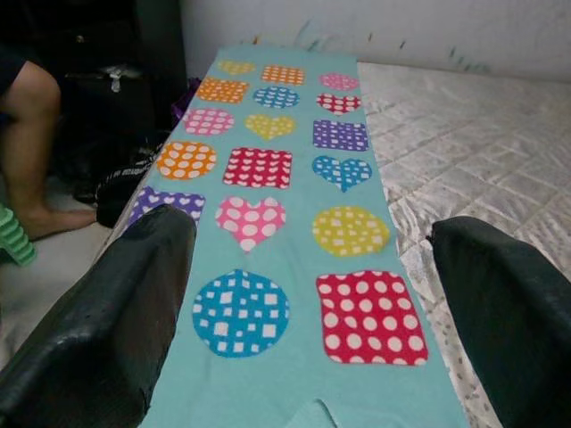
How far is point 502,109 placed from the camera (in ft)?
3.530

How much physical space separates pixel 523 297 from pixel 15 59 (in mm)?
1034

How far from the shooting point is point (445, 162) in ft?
2.676

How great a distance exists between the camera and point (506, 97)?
114.8 cm

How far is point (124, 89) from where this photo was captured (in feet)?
3.469

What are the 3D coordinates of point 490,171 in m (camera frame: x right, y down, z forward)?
(0.449, -0.087, 0.802)

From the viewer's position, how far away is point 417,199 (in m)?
0.706

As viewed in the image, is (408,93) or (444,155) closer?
(444,155)

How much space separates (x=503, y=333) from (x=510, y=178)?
0.844 m

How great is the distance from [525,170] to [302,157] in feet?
1.660

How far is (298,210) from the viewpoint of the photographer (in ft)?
2.121

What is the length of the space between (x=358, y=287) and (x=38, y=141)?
0.843 metres

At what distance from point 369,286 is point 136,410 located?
484 mm

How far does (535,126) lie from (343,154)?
1.976ft

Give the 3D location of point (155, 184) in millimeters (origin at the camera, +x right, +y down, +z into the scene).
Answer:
(-241, -49, 670)

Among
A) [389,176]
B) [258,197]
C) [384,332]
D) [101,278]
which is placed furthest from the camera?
[389,176]

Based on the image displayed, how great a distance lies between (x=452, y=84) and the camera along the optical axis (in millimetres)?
1199

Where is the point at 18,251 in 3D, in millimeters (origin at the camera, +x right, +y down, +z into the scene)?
(-696, 106, 940)

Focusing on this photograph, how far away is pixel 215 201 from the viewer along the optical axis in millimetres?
648

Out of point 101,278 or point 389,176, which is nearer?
point 101,278

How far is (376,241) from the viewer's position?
601 mm

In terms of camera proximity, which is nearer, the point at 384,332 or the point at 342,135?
the point at 384,332

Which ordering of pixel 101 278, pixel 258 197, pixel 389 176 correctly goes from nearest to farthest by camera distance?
pixel 101 278 < pixel 258 197 < pixel 389 176
